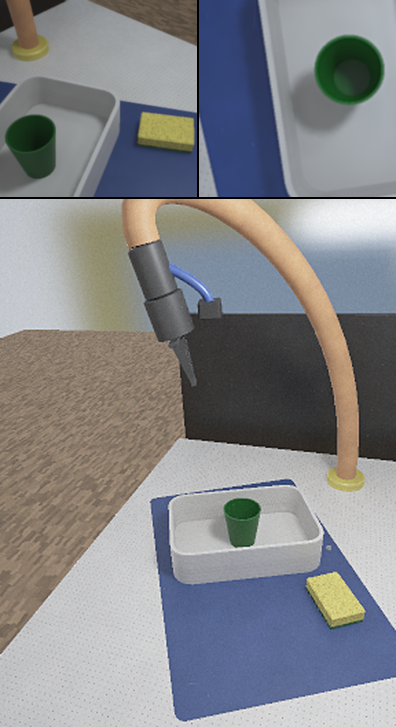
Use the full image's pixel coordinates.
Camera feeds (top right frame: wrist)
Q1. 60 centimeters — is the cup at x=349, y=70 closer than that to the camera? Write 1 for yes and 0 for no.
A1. 1

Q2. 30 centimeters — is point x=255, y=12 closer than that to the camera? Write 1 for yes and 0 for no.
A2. 0

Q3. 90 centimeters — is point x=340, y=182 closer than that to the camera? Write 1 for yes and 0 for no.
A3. 1

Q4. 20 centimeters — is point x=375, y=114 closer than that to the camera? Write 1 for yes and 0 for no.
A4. 0

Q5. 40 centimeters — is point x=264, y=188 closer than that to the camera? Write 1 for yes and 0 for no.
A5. 0

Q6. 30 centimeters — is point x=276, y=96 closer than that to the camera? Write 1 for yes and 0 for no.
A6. 0

